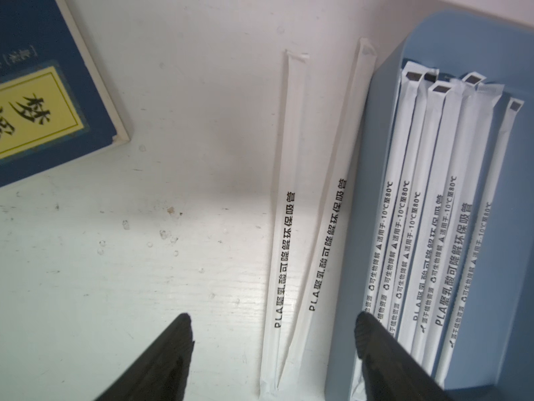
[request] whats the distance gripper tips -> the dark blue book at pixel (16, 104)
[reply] 16.3 centimeters
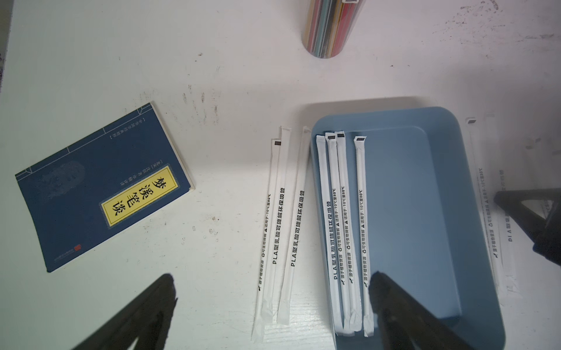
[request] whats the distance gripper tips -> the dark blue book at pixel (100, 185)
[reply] 27.4 centimeters
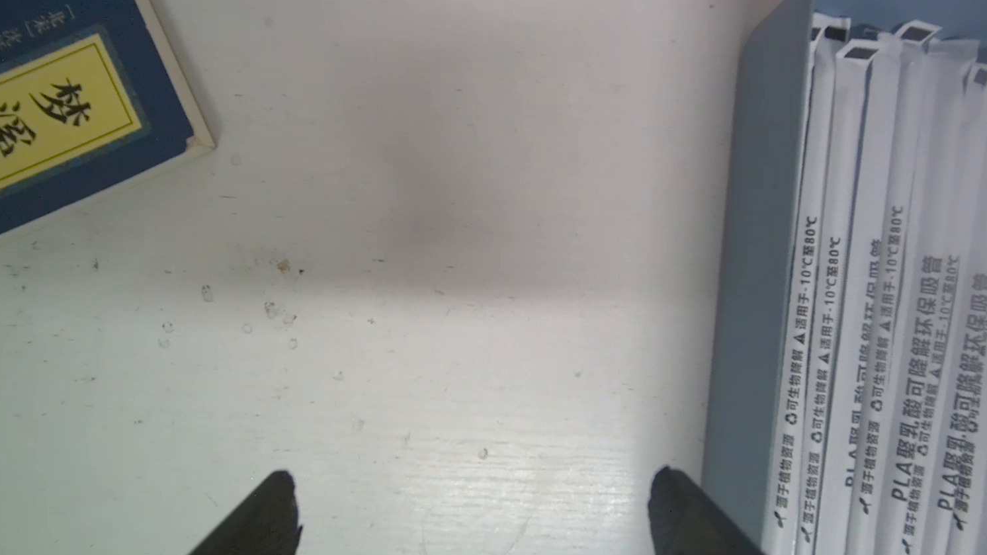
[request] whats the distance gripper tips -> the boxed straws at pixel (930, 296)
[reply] 19.8 centimeters
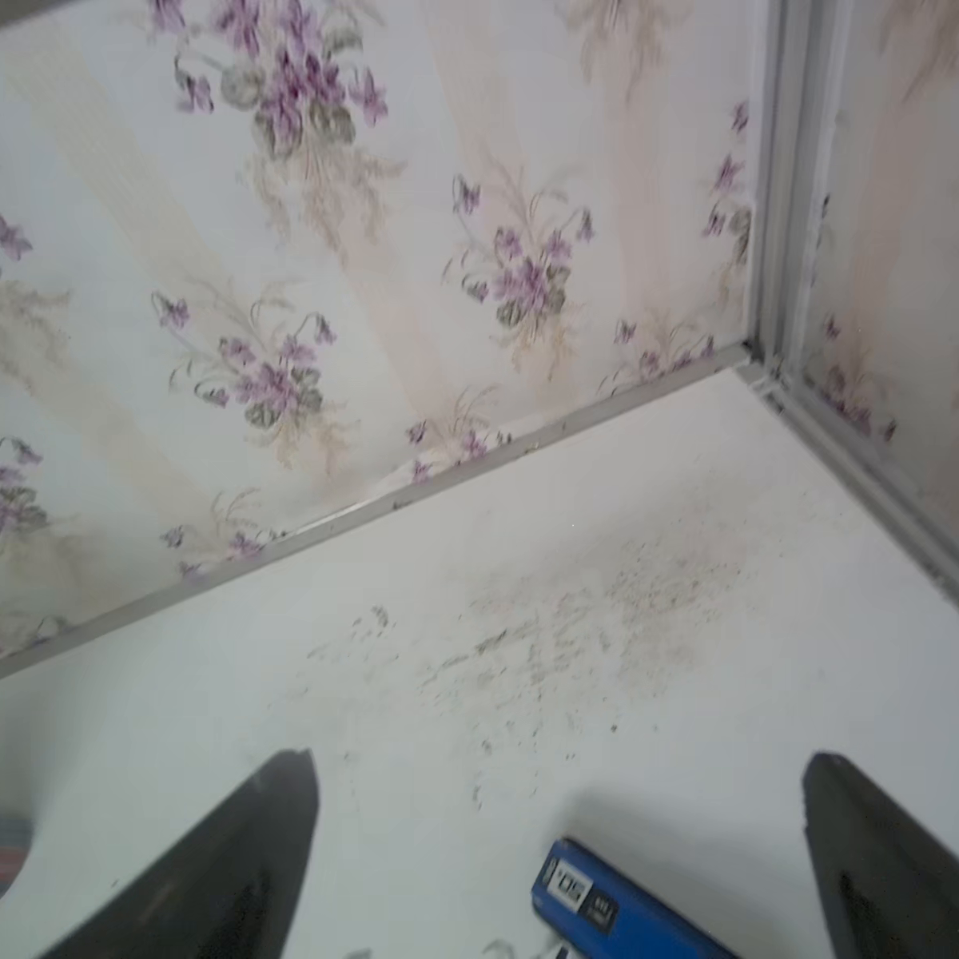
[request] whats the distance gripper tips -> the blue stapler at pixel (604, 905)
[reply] 21.8 centimeters
